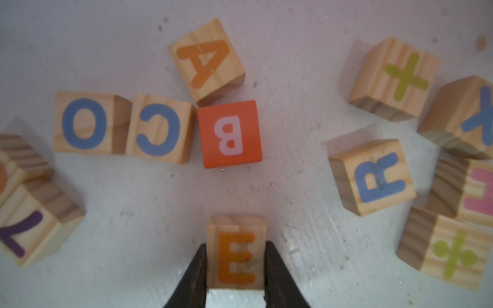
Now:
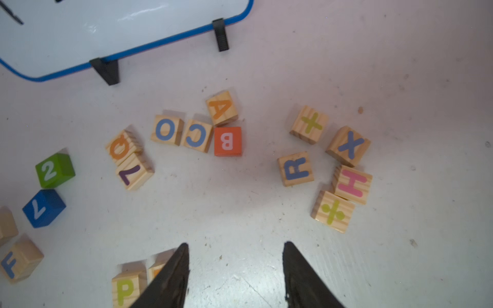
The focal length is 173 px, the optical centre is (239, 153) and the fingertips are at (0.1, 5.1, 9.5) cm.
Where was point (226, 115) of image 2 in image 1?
[219, 76]
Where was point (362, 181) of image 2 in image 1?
out of view
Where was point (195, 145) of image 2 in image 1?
[159, 152]
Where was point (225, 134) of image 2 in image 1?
[224, 121]
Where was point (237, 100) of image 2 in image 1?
[238, 42]
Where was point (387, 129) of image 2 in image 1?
out of view
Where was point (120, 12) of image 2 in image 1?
out of view
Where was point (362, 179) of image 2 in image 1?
out of view
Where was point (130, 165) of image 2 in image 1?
[19, 213]
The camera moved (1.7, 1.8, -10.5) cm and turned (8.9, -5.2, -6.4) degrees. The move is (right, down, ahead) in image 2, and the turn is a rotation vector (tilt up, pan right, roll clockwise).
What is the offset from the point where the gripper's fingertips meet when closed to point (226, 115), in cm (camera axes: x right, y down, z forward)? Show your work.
Same point in image 1: (219, 76)
Lens distortion: small
Corrected for the turn = (219, 76) rotated by (-8.9, 5.2, 6.4) degrees = (242, 106)
Parallax in x = 242 - 226 = 16 px
Pixels from centre = 242 - 239 = 3 px
Depth = (focal length · move right - pixels from centre · move ahead) / parallax = (173 · 1.7 - 3 · (-10.5)) / 16 = (294.1 - (-31.5)) / 16 = 325.6 / 16 = 20.4 cm
Right of the camera ≈ -1.6 cm
Down from the camera ≈ -4.3 cm
Offset = (right, down, depth) - fingertips = (-1.6, -4.3, 20.4) - (0.1, 5.1, 9.5) = (-1.7, -9.4, 10.9) cm
Between the fingers? no
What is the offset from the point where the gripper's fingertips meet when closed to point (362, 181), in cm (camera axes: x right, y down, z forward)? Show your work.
Same point in image 1: out of view, so can't triangulate
Estimated depth ≈ 17.5 cm
Right of the camera ≈ 12.6 cm
Down from the camera ≈ 2.6 cm
Offset = (right, down, depth) - fingertips = (12.6, 2.6, 17.5) - (0.1, 5.1, 9.5) = (12.5, -2.5, 8.0) cm
Between the fingers? no
